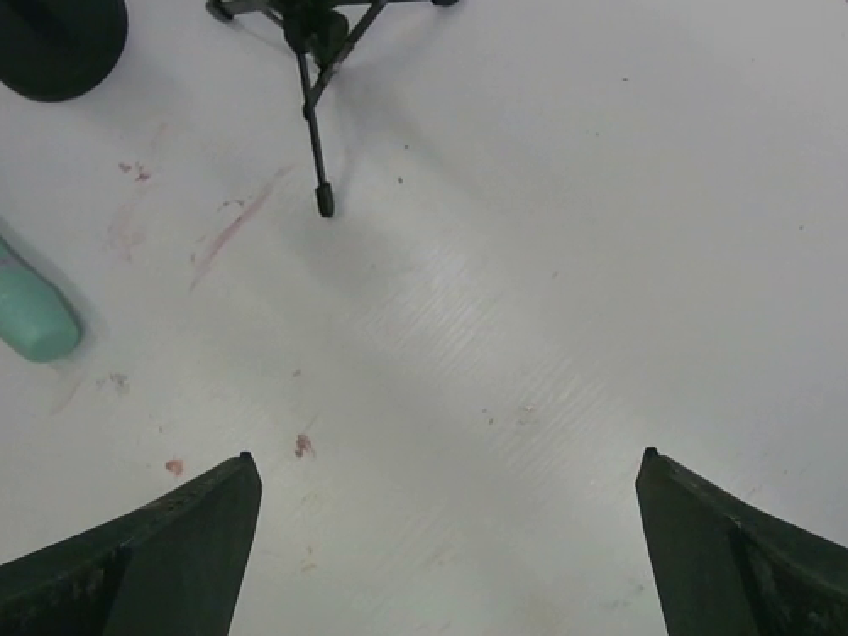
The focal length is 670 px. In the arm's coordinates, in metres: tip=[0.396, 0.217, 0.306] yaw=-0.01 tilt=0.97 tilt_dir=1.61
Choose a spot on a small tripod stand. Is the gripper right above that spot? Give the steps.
Small tripod stand: at (298, 5)
Going straight down, the gripper lands at: (498, 455)
Gap right in the picture ≈ -0.107 m
Gap up in the picture ≈ 0.259 m
Picture right, in the arm's axes = (cos(yaw), sin(yaw)) = (cos(-0.01), sin(-0.01)) = (1.000, -0.010)
Picture up, in the arm's axes = (-sin(yaw), cos(yaw)) = (0.010, 1.000)
Move = gap right × picture right + gap up × picture up = -0.107 × (1.000, -0.010) + 0.259 × (0.010, 1.000) = (-0.104, 0.260) m
Goal = tip + move = (0.396, 0.217) + (-0.104, 0.260) = (0.292, 0.477) m
Distance to move = √((-0.104)² + 0.260²) = 0.280 m
Lined up (within 0.02 m)? 0.280 ≥ 0.02, so no
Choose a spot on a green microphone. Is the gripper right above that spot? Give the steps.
Green microphone: at (21, 307)
Going straight down, the gripper lands at: (498, 455)
Gap right in the picture ≈ -0.311 m
Gap up in the picture ≈ 0.101 m
Picture right, in the arm's axes = (cos(yaw), sin(yaw)) = (cos(-0.01), sin(-0.01)) = (1.000, -0.010)
Picture up, in the arm's axes = (-sin(yaw), cos(yaw)) = (0.010, 1.000)
Move = gap right × picture right + gap up × picture up = -0.311 × (1.000, -0.010) + 0.101 × (0.010, 1.000) = (-0.310, 0.104) m
Goal = tip + move = (0.396, 0.217) + (-0.310, 0.104) = (0.086, 0.321) m
Distance to move = √((-0.310)² + 0.104²) = 0.327 m
Lined up (within 0.02 m)? 0.327 ≥ 0.02, so no
